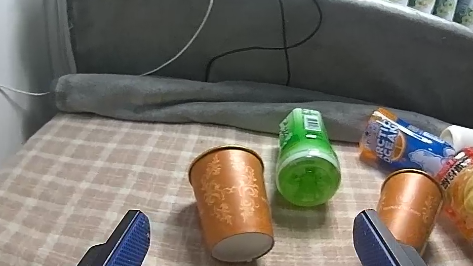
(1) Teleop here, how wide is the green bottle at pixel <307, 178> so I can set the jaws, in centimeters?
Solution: I'd estimate 5.8 centimeters.
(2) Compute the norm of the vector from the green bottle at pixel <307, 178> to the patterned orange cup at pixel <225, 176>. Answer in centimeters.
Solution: Estimated: 8.9 centimeters.
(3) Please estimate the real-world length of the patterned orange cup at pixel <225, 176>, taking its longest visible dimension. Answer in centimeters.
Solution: I'd guess 10.0 centimeters.
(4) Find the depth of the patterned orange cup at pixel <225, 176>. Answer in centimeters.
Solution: Roughly 25.3 centimeters from the viewpoint.
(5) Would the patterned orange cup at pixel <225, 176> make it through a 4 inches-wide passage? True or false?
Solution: True.
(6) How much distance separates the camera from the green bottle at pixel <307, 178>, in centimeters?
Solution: Its depth is about 29.9 centimeters.
